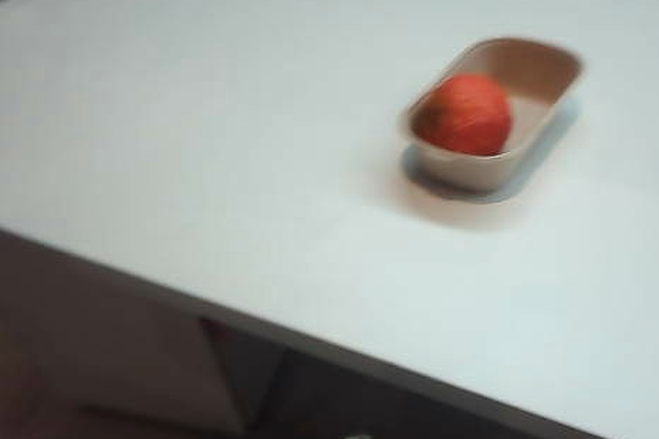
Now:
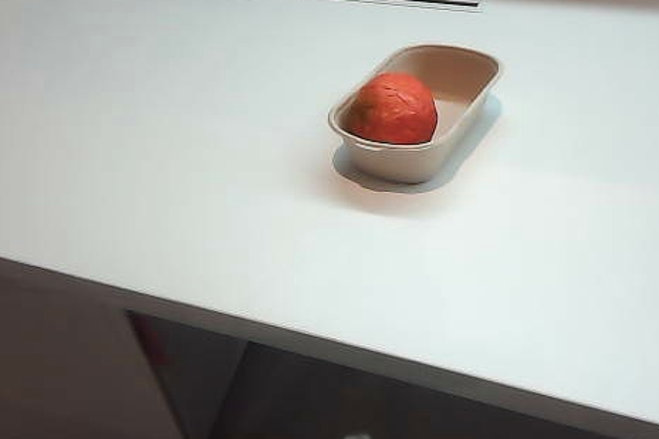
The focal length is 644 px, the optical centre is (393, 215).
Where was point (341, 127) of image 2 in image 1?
[411, 129]
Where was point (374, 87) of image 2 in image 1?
[447, 91]
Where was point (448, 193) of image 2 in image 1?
[519, 207]
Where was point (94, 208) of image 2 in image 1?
[161, 201]
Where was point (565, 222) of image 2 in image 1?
[646, 248]
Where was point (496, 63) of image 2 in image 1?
[579, 63]
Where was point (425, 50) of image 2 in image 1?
[504, 43]
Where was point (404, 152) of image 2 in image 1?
[473, 163]
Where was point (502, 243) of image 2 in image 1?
[574, 269]
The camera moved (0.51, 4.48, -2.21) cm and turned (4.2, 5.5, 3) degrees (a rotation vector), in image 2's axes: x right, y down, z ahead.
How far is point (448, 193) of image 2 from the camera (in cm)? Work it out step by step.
In image 1: (519, 207)
Lens distortion: small
Without the rotation = (519, 207) rotated by (-4.2, -5.5, -3) degrees = (457, 249)
Parallax in y = 249 − 193 = 56 px
Pixels from centre = 249 − 215 = 34 px
Depth = (focal length × move down − pixels from centre × move ahead) ÷ parallax = (644 × 4.48 − 34 × (-2.21)) ÷ 56 = (2885.12 − (-75.14)) ÷ 56 = 2960.26 ÷ 56 = 52.9 cm
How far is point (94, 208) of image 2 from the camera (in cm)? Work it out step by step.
In image 1: (161, 201)
Lens distortion: small
Without the rotation = (161, 201) rotated by (-4.2, -5.5, -3) degrees = (89, 263)
Parallax in y = 263 − 208 = 55 px
Pixels from centre = 263 − 215 = 48 px
Depth = (focal length × move down − pixels from centre × move ahead) ÷ parallax = (644 × 4.48 − 48 × (-2.21)) ÷ 55 = (2885.12 − (-106.08)) ÷ 55 = 2991.2 ÷ 55 = 54.4 cm
